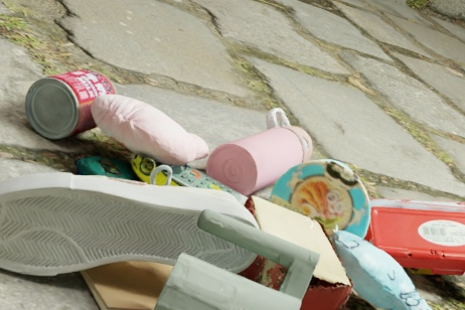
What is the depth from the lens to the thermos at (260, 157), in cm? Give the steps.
Edge pixels: (221, 183), (301, 127)
Real size across the line of sight ≈ 11.9 cm
Size in pixels = √((301 − 221)² + (183 − 127)²) = 98 px
Focal length ≈ 920 px
Distance from the camera = focal length × real size / size in pixels = 920 × 11.9 / 98 = 111.7 cm
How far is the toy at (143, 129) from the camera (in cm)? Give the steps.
Edge pixels: (96, 98), (200, 160)
Real size across the line of sight ≈ 13.1 cm
Size in pixels = √((200 − 96)² + (160 − 98)²) = 121 px
Distance from the camera = focal length × real size / size in pixels = 920 × 13.1 / 121 = 99.6 cm
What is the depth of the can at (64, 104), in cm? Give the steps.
Edge pixels: (26, 93), (115, 93)
Real size across the line of sight ≈ 9.7 cm
Size in pixels = 115 − 26 = 89 px
Distance from the camera = focal length × real size / size in pixels = 920 × 9.7 / 89 = 100.3 cm
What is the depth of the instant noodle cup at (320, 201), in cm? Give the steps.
Edge pixels: (273, 185), (367, 231)
Real size across the line of sight ≈ 11.9 cm
Size in pixels = √((367 − 273)² + (231 − 185)²) = 105 px
Distance from the camera = focal length × real size / size in pixels = 920 × 11.9 / 105 = 104.3 cm
